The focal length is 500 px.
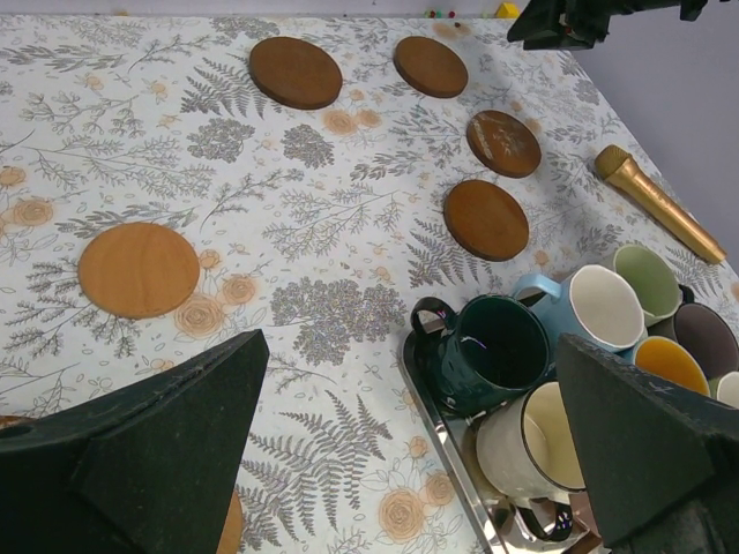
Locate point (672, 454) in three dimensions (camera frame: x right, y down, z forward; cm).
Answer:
(5.1, 3.0, 7.8)

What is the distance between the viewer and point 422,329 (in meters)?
0.459

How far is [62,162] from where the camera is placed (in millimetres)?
467

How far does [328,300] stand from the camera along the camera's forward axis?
0.478m

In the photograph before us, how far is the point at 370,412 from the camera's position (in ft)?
1.437

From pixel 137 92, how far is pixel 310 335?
309 mm

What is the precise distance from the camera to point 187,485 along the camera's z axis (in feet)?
0.338

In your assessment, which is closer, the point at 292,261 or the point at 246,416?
the point at 246,416

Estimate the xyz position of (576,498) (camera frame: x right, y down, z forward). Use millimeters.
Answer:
(173, 185, 397)

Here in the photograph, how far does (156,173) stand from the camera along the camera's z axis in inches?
19.26

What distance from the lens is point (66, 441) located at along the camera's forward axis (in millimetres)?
72

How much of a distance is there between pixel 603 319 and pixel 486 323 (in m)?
0.106

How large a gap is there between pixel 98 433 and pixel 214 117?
51.7 cm

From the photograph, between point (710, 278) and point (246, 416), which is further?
point (710, 278)

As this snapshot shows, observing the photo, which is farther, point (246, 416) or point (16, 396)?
point (16, 396)

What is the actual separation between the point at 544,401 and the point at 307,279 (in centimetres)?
24.3

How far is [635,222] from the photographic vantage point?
681 millimetres

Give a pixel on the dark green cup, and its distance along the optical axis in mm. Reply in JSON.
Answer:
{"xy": [495, 346], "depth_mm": 471}
